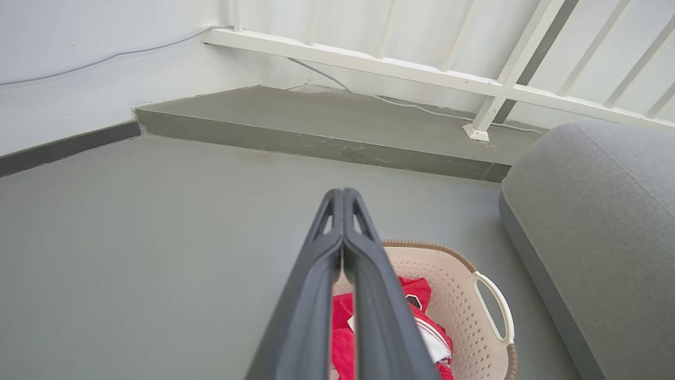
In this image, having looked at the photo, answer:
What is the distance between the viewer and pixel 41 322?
42.1 cm

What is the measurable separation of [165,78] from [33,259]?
49.2 centimetres

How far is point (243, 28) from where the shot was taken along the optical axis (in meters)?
0.77

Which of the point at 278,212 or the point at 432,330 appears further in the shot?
the point at 278,212

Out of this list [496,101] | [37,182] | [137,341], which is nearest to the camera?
[137,341]

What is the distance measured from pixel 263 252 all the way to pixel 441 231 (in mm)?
430

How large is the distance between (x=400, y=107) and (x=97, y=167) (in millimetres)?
912

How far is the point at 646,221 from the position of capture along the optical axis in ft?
1.34

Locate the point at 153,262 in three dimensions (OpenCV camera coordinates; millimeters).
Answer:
(-344, 136, 527)

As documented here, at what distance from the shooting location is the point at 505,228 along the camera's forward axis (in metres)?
0.72

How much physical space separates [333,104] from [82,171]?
2.297ft

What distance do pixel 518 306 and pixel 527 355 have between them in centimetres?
9.8

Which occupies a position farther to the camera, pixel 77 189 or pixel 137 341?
pixel 77 189

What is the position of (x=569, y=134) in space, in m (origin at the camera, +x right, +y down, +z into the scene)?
(0.467, -0.112, 0.569)

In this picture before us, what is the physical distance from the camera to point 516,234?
2.166ft

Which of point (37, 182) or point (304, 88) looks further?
point (304, 88)

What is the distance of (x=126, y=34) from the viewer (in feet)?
1.97

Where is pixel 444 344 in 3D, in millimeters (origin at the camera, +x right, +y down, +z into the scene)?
(166, 241, 450)

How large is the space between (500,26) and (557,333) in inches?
36.26

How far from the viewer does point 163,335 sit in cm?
44.8

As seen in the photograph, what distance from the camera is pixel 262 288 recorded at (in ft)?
1.75

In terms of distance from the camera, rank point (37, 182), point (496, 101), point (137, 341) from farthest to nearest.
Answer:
point (496, 101) > point (37, 182) > point (137, 341)

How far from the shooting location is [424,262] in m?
0.52
